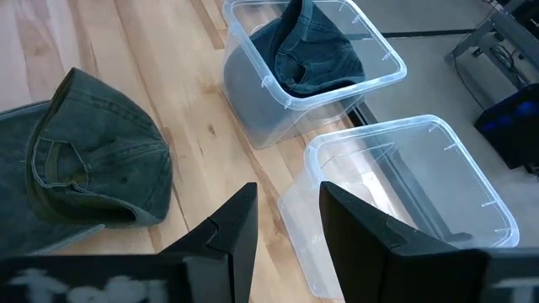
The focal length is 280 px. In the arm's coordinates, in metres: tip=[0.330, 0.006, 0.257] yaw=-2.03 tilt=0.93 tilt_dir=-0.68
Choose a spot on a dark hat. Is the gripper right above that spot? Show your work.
Dark hat: at (87, 163)
Spot straight below the gripper: (214, 276)
Offset right in the picture ≈ -0.169 m
Offset up in the picture ≈ 0.116 m
Picture right, in the arm's axes = (cos(yaw), sin(yaw)) = (cos(-2.03), sin(-2.03)) = (-0.443, -0.896)
Picture up, in the arm's axes = (-sin(yaw), cos(yaw)) = (0.896, -0.443)
Move = offset right × picture right + offset up × picture up = -0.169 × (-0.443, -0.896) + 0.116 × (0.896, -0.443) = (0.179, 0.100) m
Goal = tip + move = (0.330, 0.006) + (0.179, 0.100) = (0.509, 0.106) m
Length of the move = √(0.179² + 0.100²) = 0.205 m
Lined up (within 0.02 m)? 0.205 ≥ 0.02, so no
